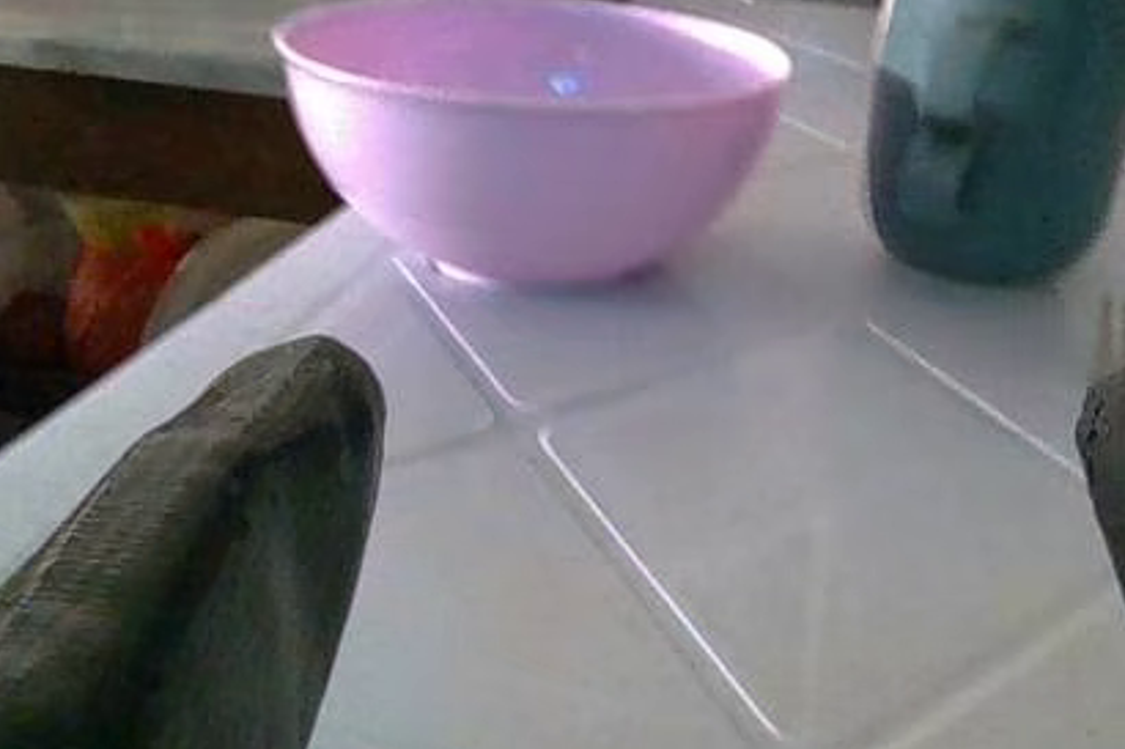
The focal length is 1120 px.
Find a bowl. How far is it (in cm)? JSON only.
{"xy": [533, 141], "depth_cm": 25.4}
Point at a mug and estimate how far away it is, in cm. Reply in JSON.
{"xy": [1016, 56], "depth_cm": 29.0}
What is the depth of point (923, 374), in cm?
27.8
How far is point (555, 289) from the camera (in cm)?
30.1
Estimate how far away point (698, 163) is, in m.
0.272
